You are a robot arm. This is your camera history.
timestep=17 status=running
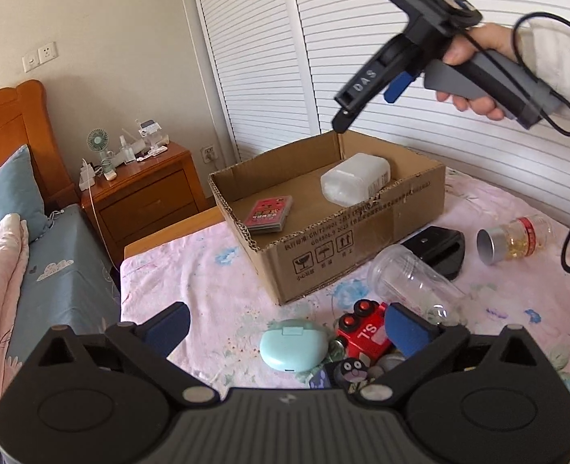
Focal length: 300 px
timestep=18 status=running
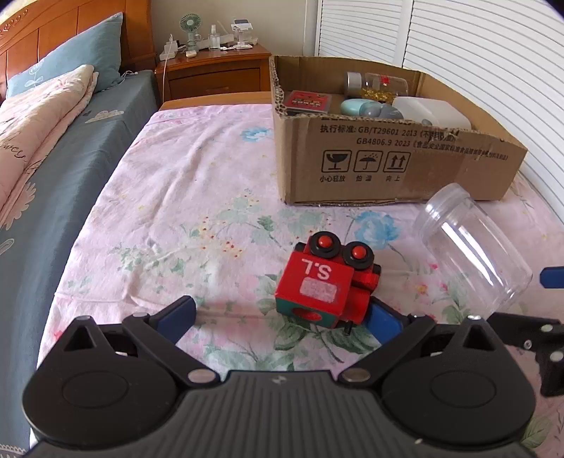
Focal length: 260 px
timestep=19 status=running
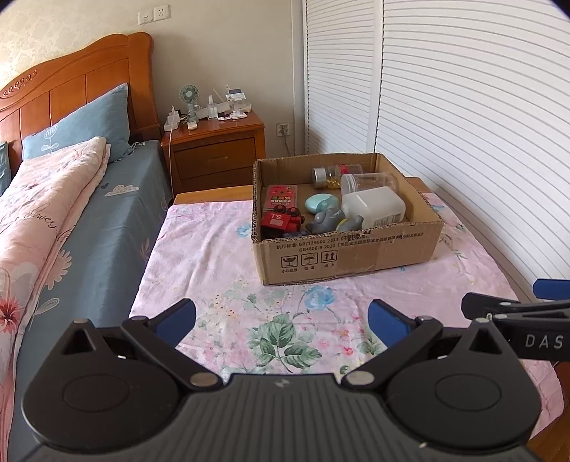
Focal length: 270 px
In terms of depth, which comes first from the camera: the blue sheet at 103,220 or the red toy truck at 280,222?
red toy truck
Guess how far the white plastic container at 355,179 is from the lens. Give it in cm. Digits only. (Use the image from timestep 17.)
37.4
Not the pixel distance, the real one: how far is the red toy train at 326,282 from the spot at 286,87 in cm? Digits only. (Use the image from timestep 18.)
32.8
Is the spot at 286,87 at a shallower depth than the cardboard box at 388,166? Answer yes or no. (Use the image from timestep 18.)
No
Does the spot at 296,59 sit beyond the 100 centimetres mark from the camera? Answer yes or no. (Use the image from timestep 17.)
No
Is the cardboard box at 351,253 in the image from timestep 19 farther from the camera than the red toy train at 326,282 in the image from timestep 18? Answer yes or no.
Yes
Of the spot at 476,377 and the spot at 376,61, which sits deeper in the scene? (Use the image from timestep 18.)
spot at 376,61
